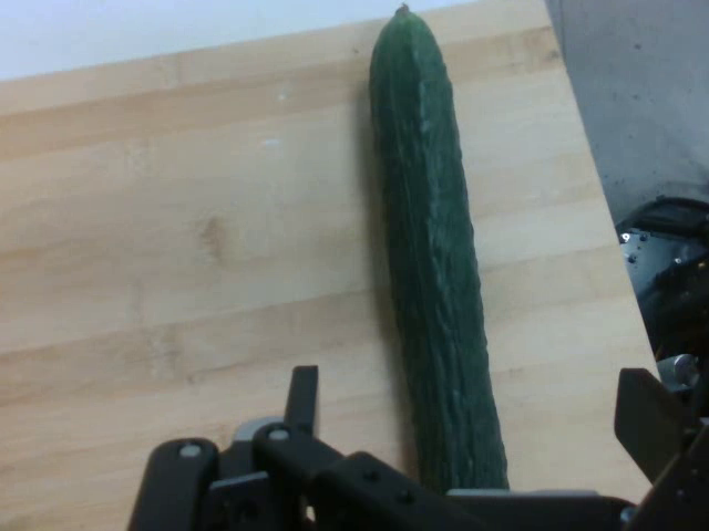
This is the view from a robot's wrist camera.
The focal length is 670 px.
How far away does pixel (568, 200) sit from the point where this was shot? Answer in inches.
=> 12.9
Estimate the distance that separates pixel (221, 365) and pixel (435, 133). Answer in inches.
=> 5.6
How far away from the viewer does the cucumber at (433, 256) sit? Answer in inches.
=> 11.1
